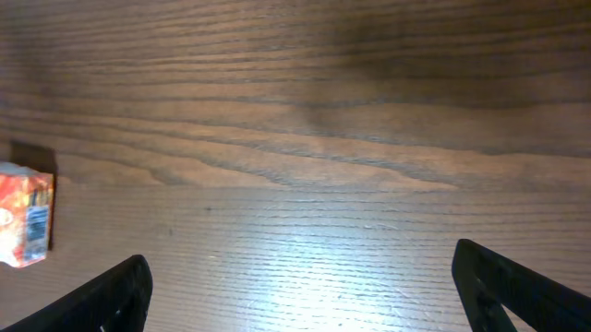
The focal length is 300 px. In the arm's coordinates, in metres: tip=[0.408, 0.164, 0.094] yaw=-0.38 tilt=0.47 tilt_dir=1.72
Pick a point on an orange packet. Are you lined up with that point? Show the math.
Orange packet: pixel (25, 183)
Spot straight below the gripper: (332, 214)
Offset right in the image ≈ -0.229 m
Offset up in the image ≈ 0.015 m
Image right, in the arm's axes = (cos(yaw), sin(yaw)) = (cos(-0.38), sin(-0.38)) = (0.929, -0.371)
Image up, in the arm's axes = (-sin(yaw), cos(yaw)) = (0.371, 0.929)
Move = offset right × image right + offset up × image up = -0.229 × (0.929, -0.371) + 0.015 × (0.371, 0.929) = (-0.207, 0.099) m
Goal = tip + move = (0.408, 0.164) + (-0.207, 0.099) = (0.201, 0.263) m
Distance to move = √((-0.207)² + 0.099²) = 0.229 m
Lined up (within 0.02 m)? 0.229 ≥ 0.02, so no
